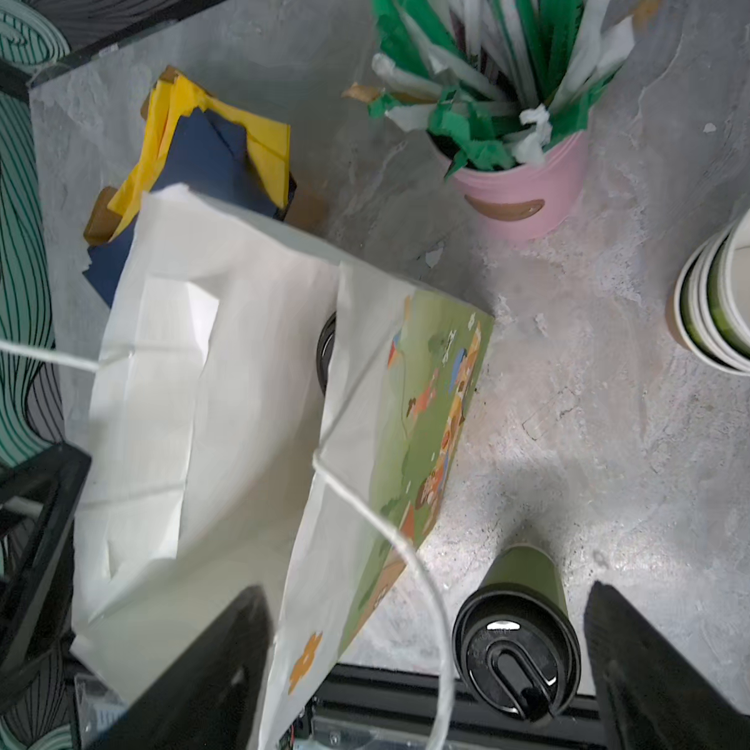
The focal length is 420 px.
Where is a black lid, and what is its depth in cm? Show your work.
Location: (514, 636)
Edges: (485, 701), (548, 605)
Size in pixels = sqrt((548 - 485)**2 + (701 - 605)**2) = 115 px
Actual size ~ 7.5 cm
Distance from the camera = focal length * actual size / size in pixels = 420 * 7.5 / 115 = 27.4 cm
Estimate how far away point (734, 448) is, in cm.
34.4
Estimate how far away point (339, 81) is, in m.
0.439
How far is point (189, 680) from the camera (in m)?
0.064
